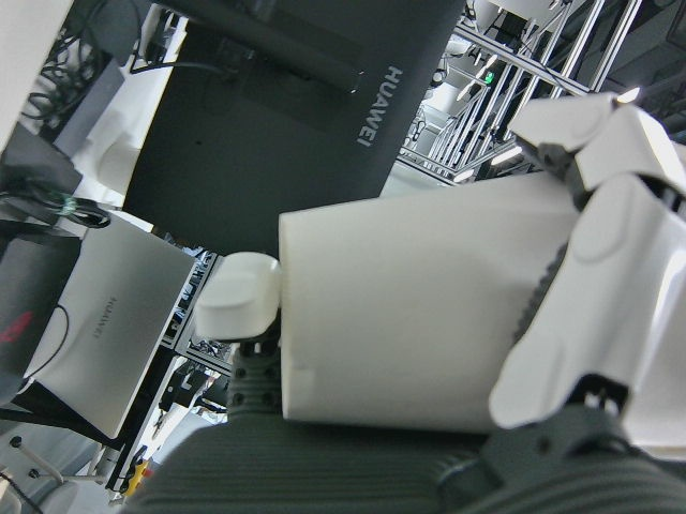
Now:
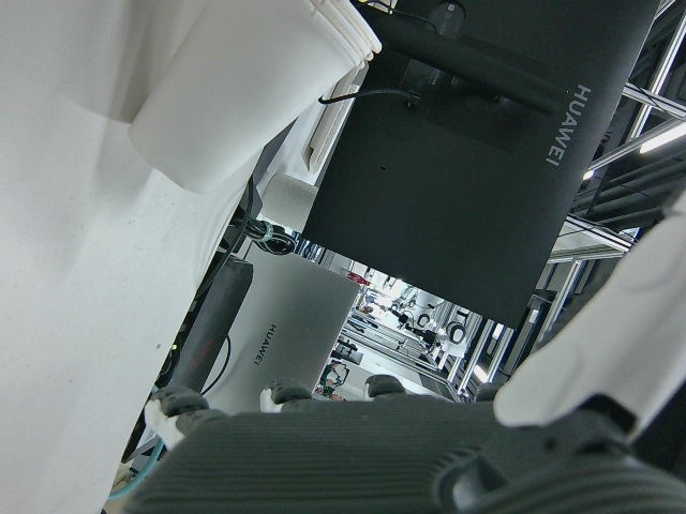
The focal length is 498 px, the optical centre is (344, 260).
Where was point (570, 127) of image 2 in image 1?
[382, 108]
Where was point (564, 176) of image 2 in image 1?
[374, 156]
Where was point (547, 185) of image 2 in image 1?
[358, 165]
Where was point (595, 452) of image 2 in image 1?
on the gripper
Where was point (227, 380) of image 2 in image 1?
[68, 354]
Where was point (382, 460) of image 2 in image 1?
on the gripper
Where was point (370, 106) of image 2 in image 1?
[185, 78]
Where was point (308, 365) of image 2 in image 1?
[143, 338]
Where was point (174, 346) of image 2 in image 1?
out of view
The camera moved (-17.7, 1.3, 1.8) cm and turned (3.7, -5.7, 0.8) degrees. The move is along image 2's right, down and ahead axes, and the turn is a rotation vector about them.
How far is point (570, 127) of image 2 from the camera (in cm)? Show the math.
Match in image 1: (382, 108)
Lens distortion: small
Without the rotation = (382, 108) rotated by (-3.7, 5.7, -0.8) degrees = (429, 140)
Disparity in x = 429 - 570 = -141 px
Pixels from centre = 429 - 344 = 85 px
Depth = (focal length · move right - pixels from centre · move ahead) / disparity = (498 · (-17.7) - 85 · 1.8) / (-141) = (-8814.6 - 153) / (-141) = -8967.6 / (-141) = 63.6 cm
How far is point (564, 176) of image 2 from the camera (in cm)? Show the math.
Match in image 1: (374, 156)
Lens distortion: small
Without the rotation = (374, 156) rotated by (-3.7, 5.7, -0.8) degrees = (422, 187)
Disparity in x = 422 - 564 = -142 px
Pixels from centre = 422 - 344 = 78 px
Depth = (focal length · move right - pixels from centre · move ahead) / disparity = (498 · (-17.7) - 78 · 1.8) / (-142) = (-8814.6 - 140.4) / (-142) = -8955 / (-142) = 63.1 cm
